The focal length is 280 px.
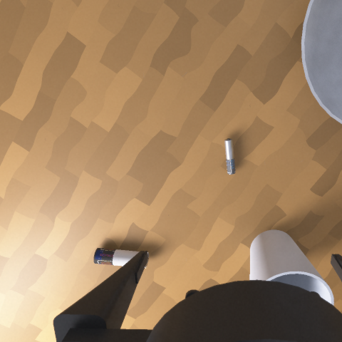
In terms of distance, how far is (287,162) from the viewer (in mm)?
346

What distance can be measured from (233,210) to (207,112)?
13.7 cm

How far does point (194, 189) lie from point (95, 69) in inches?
7.31

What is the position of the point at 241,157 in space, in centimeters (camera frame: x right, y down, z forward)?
(9.1, -1.8, 35.3)

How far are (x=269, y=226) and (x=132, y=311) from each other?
251mm

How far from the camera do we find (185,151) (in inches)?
14.22

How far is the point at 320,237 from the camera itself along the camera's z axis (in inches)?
14.64

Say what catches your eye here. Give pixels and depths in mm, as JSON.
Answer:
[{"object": "cup", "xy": [284, 260], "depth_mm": 297}, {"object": "battery", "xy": [229, 156], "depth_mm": 344}]

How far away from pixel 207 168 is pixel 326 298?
0.670ft

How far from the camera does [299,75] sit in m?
0.31

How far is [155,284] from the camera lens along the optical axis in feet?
1.42

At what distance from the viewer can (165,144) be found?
0.36 metres

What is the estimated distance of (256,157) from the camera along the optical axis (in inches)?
13.77

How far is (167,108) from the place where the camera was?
348 mm

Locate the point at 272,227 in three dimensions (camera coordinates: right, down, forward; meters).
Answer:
(0.141, 0.079, 0.377)
